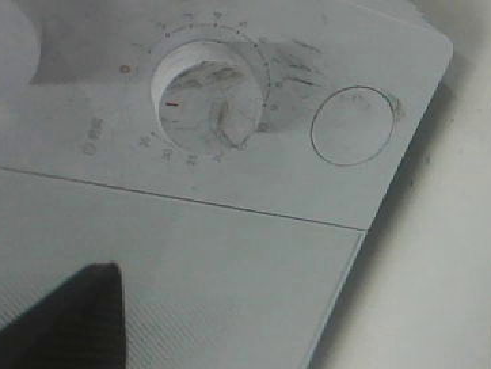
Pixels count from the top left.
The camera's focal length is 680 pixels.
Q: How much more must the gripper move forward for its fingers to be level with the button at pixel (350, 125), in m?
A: About 0.154 m, forward only.
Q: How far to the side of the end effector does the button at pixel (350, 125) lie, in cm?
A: Looks like 1.8 cm right.
